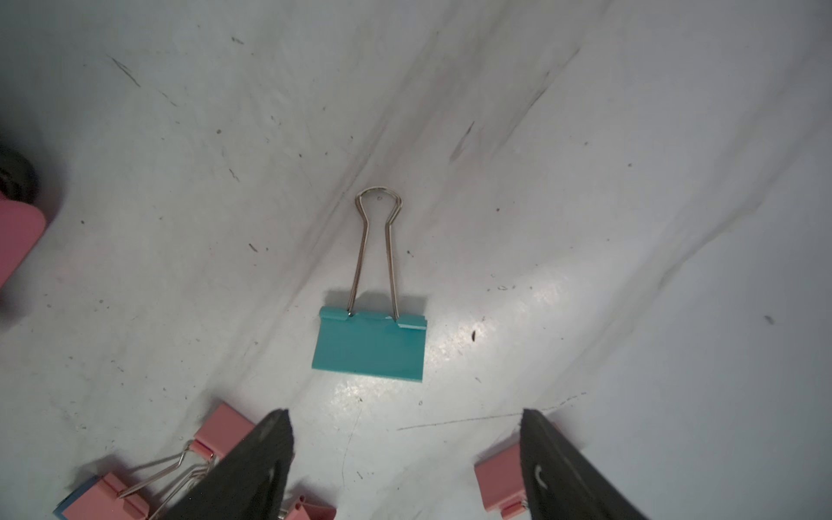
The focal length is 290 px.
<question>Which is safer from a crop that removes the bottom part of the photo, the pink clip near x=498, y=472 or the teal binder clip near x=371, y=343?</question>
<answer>the teal binder clip</answer>
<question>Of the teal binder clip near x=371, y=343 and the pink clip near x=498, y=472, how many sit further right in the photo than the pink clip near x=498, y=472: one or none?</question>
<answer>none</answer>
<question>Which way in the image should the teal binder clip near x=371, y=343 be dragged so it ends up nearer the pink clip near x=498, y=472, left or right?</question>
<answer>right</answer>
